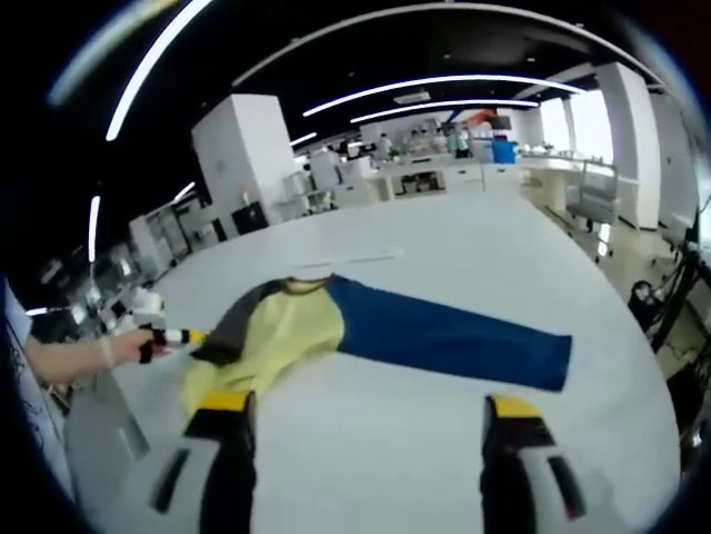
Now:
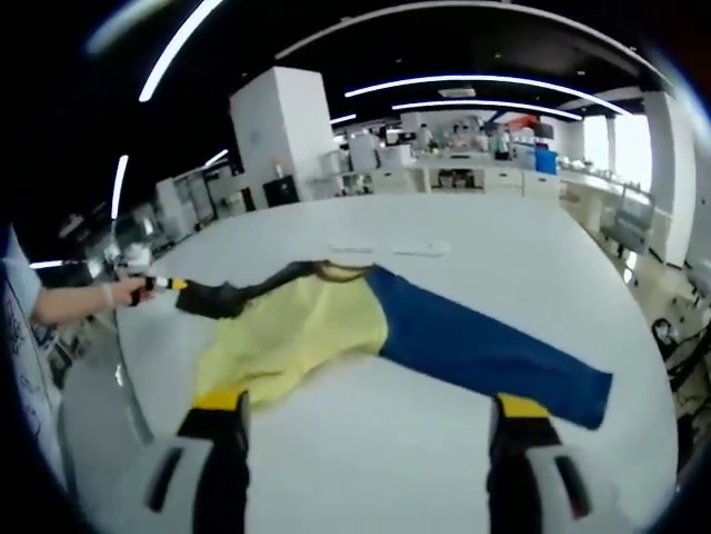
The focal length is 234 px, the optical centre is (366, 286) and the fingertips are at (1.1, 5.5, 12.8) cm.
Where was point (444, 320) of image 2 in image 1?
[397, 314]
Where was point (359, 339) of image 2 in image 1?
[320, 340]
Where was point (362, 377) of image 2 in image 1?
[326, 372]
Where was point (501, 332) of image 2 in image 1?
[451, 316]
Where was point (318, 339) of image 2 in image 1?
[285, 346]
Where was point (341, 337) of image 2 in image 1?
[305, 341]
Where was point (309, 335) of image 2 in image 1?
[278, 343]
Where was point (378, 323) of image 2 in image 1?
[336, 325]
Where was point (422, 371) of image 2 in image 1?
[381, 360]
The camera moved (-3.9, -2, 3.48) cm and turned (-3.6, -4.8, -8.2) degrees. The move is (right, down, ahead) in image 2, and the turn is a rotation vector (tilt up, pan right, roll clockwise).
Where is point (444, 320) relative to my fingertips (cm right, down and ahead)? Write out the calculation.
Same point in image 1: (397, 314)
Lens distortion: too large to triangulate
Depth by eye ≈ 31.7 cm
Right of the camera ≈ 11.1 cm
Down from the camera ≈ 4.9 cm
From the fingertips = (right, down, depth) - fingertips = (11.1, 4.9, 31.7) - (1.1, 5.5, 12.8) = (10.0, -0.6, 18.9) cm
Between the fingers? no
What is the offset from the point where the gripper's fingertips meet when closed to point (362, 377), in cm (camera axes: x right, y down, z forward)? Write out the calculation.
Same point in image 1: (326, 372)
Lens distortion: too large to triangulate
Depth by eye ≈ 26.5 cm
Right of the camera ≈ -0.5 cm
Down from the camera ≈ 10.9 cm
From the fingertips = (right, down, depth) - fingertips = (-0.5, 10.9, 26.5) - (1.1, 5.5, 12.8) = (-1.6, 5.4, 13.7) cm
Between the fingers? no
